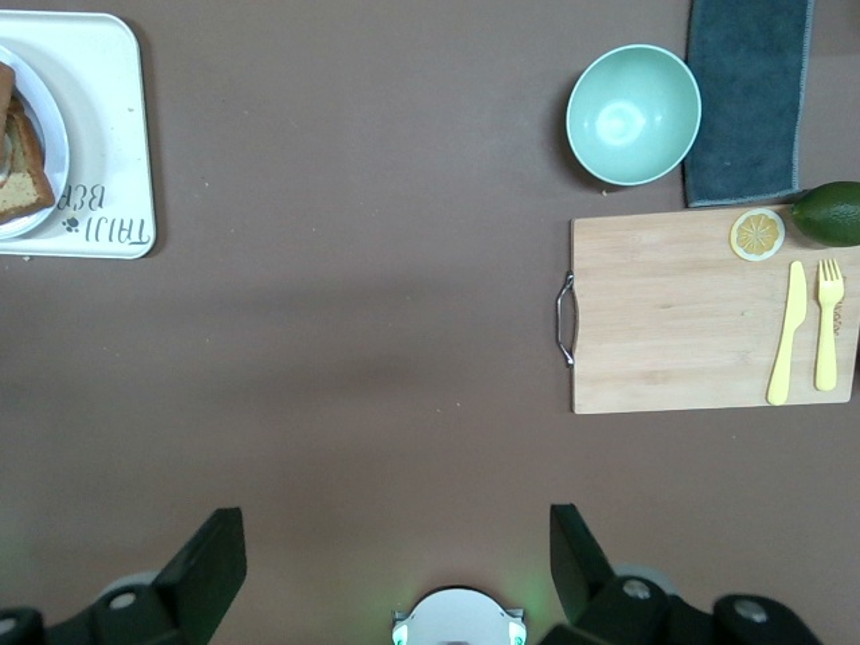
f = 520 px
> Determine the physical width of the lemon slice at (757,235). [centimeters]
5.9cm
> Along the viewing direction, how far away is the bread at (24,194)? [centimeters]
58.0cm
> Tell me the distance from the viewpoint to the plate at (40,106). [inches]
23.2in
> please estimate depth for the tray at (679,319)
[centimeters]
60.4cm
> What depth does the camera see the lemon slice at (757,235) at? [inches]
22.7in
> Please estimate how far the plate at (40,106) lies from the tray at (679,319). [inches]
30.5in
